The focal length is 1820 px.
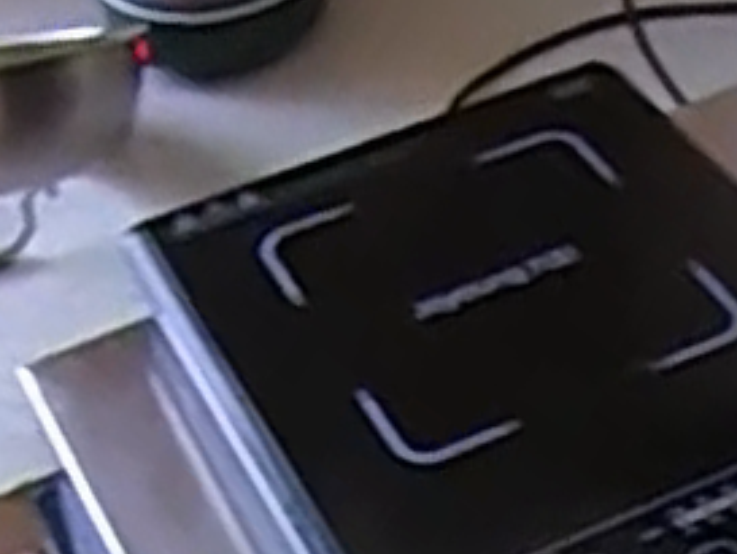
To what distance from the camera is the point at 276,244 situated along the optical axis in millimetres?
861

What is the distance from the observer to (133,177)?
1.19 metres

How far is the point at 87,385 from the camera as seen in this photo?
0.88 m

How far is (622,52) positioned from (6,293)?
0.41 meters

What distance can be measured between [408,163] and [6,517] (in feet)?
0.94

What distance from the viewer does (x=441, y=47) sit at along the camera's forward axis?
50.68 inches

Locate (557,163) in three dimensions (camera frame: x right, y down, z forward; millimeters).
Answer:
(93, -56, 895)

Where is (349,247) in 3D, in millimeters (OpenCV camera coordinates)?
(-9, -14, 875)

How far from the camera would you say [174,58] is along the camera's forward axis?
45.92 inches

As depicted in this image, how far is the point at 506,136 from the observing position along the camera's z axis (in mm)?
892

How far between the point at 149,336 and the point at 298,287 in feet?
0.31

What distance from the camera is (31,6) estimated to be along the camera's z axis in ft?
5.27

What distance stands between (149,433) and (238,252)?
0.10m

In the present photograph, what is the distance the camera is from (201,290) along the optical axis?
0.88m

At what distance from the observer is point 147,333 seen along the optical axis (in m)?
0.90

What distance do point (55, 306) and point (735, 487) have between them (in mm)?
460

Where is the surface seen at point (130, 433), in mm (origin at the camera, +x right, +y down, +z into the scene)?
(-114, 75, 867)
